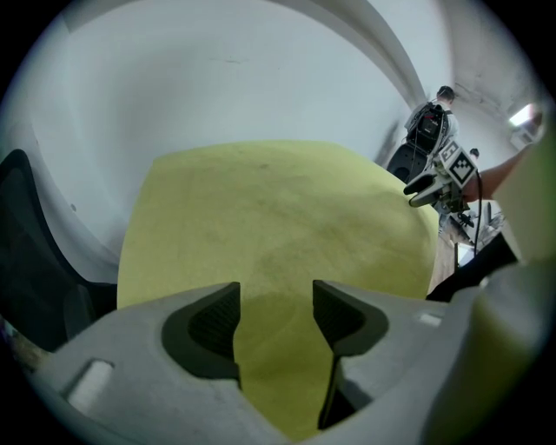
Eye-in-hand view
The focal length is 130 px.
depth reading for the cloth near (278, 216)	18.2 centimetres
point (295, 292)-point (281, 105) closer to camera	Point (295, 292)
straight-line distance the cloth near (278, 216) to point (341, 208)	11.7 centimetres
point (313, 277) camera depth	12.7 centimetres
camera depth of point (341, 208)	21.5 centimetres
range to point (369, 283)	12.6 centimetres
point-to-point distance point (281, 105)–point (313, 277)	62.2 centimetres
